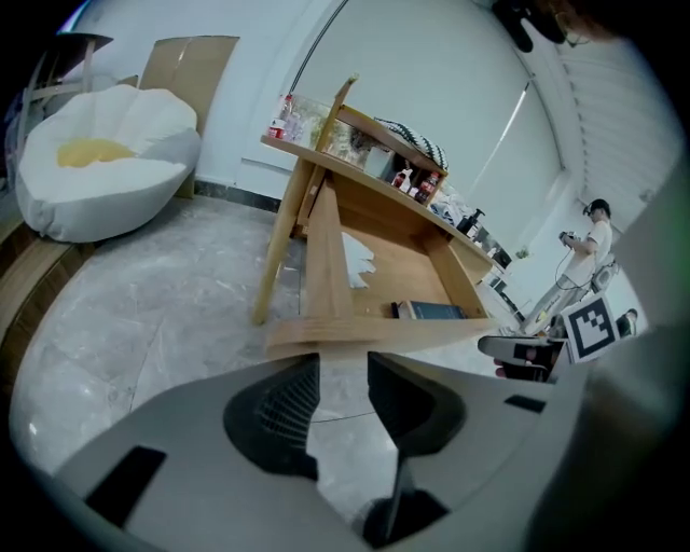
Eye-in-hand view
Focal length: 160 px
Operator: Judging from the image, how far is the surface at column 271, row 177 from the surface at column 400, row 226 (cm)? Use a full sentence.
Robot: The estimated distance from the surface at column 400, row 226 to the surface at column 271, row 177 is 87.3 centimeters.
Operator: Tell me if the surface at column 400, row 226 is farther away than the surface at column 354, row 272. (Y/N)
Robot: Y.
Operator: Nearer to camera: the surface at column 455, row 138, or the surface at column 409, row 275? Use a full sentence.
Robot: The nearer to the camera, of the surface at column 455, row 138 and the surface at column 409, row 275, is the surface at column 409, row 275.
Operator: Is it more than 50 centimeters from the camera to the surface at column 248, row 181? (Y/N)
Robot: Y.
